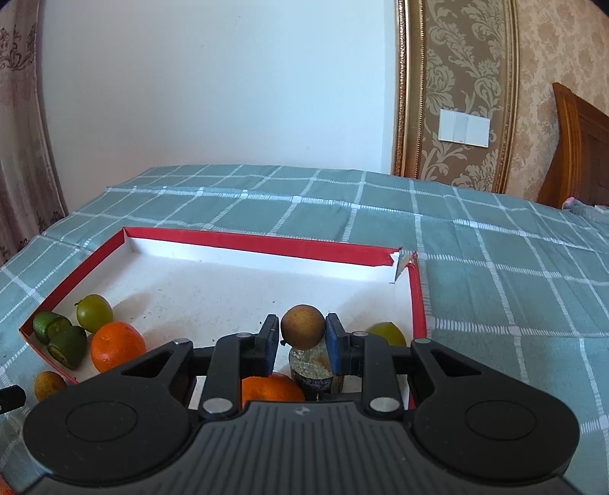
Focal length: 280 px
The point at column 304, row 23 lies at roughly 59 cm from the camera.
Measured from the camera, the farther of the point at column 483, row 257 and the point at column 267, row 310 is the point at column 483, row 257.
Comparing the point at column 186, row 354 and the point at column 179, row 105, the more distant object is the point at column 179, row 105.
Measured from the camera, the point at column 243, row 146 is 79 cm away.
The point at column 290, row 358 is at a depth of 16 cm.
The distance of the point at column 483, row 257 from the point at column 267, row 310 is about 26 cm.
